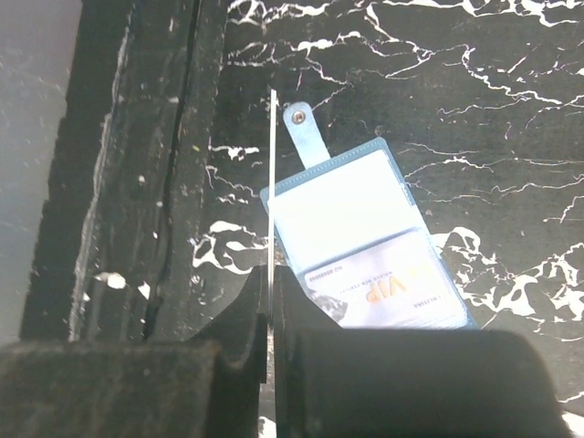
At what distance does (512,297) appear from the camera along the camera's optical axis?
27.4 centimetres

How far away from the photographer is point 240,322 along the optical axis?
0.087 m

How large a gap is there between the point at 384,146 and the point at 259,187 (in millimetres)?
102

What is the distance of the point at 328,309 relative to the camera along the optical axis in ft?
0.907

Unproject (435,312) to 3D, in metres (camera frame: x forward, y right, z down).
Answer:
(0.262, 0.094, 0.061)

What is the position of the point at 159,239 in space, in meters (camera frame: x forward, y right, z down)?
(0.334, -0.114, 0.018)

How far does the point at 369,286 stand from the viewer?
274 mm

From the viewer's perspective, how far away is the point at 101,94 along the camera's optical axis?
1.196 ft

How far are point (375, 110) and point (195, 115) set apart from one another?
15.4 cm

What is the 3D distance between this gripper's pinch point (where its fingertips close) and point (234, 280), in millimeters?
169

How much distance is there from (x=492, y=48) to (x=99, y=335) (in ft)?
1.279

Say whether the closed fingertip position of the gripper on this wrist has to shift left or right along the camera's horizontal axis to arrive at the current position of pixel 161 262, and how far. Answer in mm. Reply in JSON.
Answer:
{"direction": "left", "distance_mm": 104}

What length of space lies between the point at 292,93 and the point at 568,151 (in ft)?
0.684

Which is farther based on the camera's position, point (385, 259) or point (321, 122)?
point (321, 122)

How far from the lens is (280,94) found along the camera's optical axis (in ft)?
1.090

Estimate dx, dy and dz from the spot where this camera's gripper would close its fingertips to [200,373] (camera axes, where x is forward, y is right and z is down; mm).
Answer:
(-117, 0, -8)

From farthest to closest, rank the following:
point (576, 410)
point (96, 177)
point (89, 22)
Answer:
point (89, 22), point (96, 177), point (576, 410)

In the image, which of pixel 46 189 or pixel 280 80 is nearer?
pixel 280 80

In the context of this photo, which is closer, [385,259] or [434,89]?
[385,259]

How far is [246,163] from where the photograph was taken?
1.072 ft

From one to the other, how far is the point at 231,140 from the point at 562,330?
0.278m

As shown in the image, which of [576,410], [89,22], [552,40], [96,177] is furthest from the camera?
[89,22]

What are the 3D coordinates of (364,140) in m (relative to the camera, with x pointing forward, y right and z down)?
(0.312, 0.056, -0.062)

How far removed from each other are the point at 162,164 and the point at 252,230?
104mm

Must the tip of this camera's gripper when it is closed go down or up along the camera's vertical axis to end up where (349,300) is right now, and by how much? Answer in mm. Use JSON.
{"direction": "down", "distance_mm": 36}

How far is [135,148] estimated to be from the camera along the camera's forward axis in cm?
35.1

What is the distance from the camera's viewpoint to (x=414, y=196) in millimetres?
298
